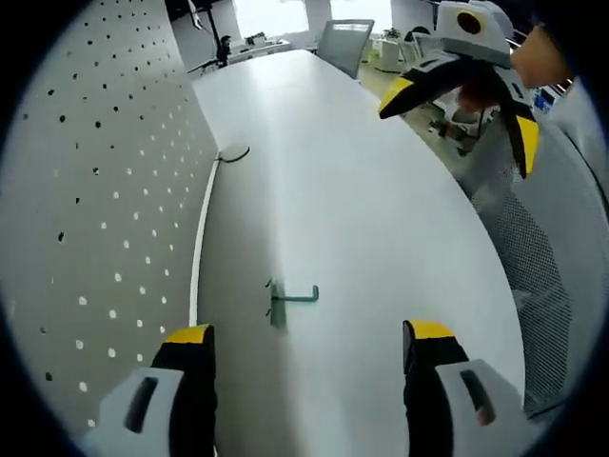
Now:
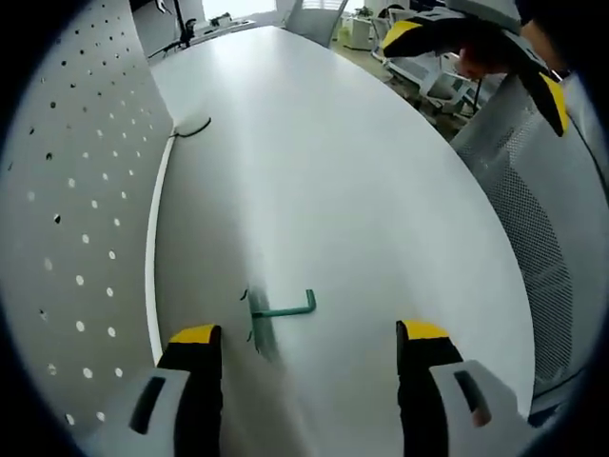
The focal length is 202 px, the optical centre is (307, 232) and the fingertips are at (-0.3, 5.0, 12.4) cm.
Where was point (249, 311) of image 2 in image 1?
[270, 295]
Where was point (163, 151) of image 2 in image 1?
[209, 173]
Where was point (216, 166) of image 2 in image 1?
[254, 190]
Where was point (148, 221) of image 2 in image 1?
[196, 237]
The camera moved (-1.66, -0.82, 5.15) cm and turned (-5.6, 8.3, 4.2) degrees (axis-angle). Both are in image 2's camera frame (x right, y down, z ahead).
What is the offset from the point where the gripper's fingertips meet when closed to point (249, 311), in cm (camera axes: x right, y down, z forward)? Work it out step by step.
Match in image 1: (270, 295)
Lens distortion: too large to triangulate
Depth by eye ≈ 12.3 cm
Right of the camera ≈ -3.8 cm
Down from the camera ≈ 5.2 cm
Offset = (right, down, depth) - fingertips = (-3.8, 5.2, 12.3) - (-0.3, 5.0, 12.4) = (-3.5, 0.2, -0.1) cm
Would the fingertips close on that exact spot? maybe
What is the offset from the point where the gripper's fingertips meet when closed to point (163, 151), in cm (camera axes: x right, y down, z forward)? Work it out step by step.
Match in image 1: (209, 173)
Lens distortion: too large to triangulate
Depth by eye ≈ 18.2 cm
Right of the camera ≈ -17.3 cm
Down from the camera ≈ -9.7 cm
Offset = (right, down, depth) - fingertips = (-17.3, -9.7, 18.2) - (-0.3, 5.0, 12.4) = (-17.0, -14.7, 5.8) cm
Would the fingertips close on that exact spot? no
